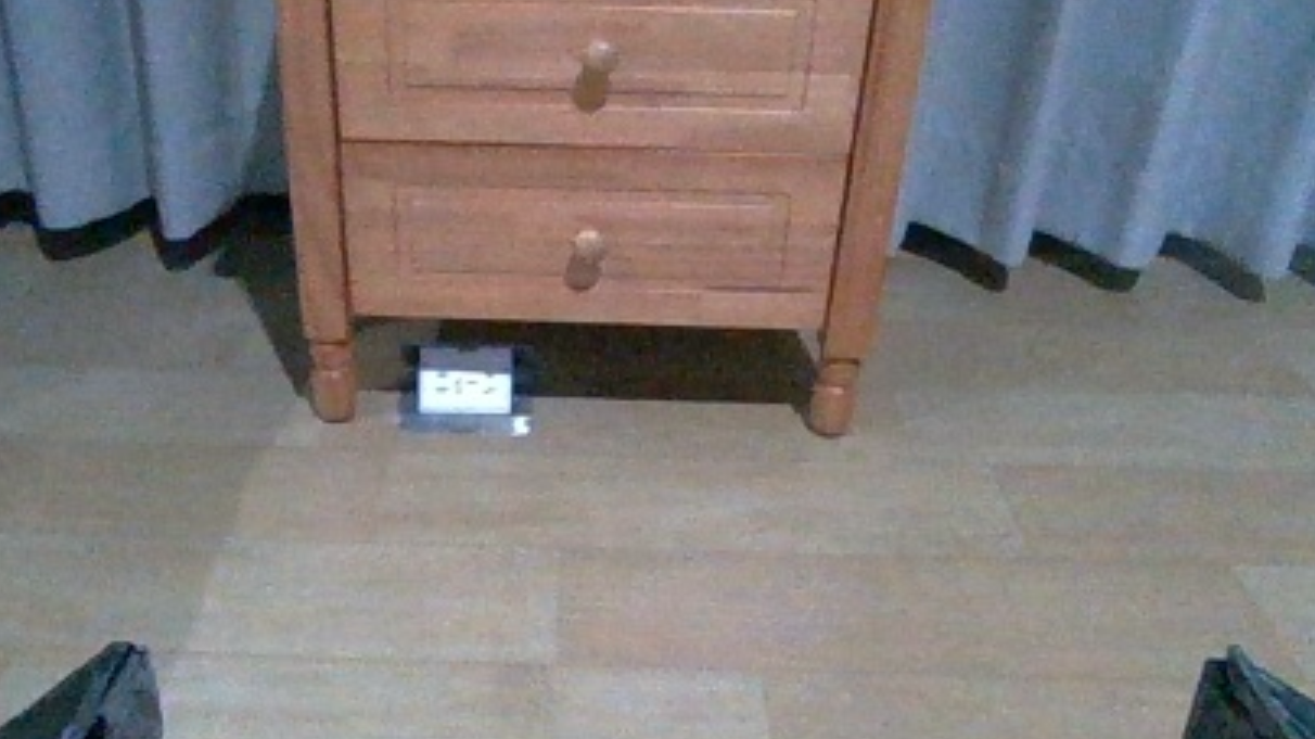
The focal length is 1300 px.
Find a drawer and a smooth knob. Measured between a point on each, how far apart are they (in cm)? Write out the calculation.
Drawer: pixel (470, 37), depth ~ 88.3 cm
Smooth knob: pixel (587, 255), depth ~ 94.9 cm
Difference across the image ~ 16.2 cm
Depth difference = 94.9 - 88.3 = 6.6 cm
Total distance = sqrt(difference across the image**2 + depth difference**2) = sqrt(16.2**2 + 6.6**2) = 17.5 cm
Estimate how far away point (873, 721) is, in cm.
81.9
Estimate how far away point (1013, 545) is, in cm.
98.2
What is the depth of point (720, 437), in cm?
109.4
